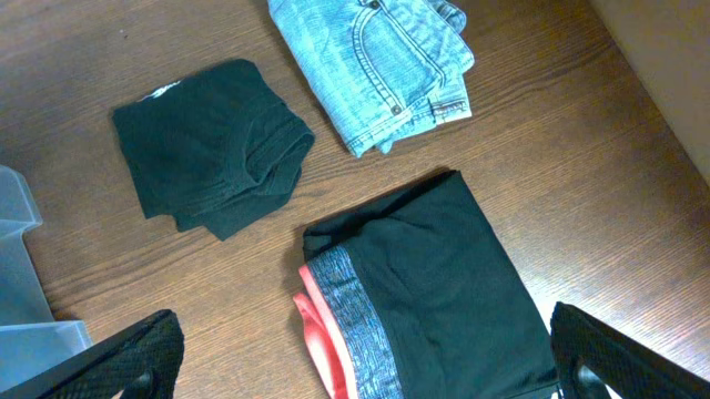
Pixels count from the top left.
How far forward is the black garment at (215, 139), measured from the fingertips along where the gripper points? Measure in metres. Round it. 0.26 metres in the pointing direction.
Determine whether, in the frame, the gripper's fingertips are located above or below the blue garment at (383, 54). The gripper's fingertips appear below the blue garment at (383, 54) in the frame.
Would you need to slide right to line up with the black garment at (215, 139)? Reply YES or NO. NO
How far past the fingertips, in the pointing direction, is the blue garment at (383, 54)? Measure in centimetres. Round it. Approx. 31 centimetres.
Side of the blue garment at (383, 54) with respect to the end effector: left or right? Pretty sure it's right.
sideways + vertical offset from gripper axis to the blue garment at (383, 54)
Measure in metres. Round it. The gripper should go 0.03 metres to the right and 0.05 metres up.
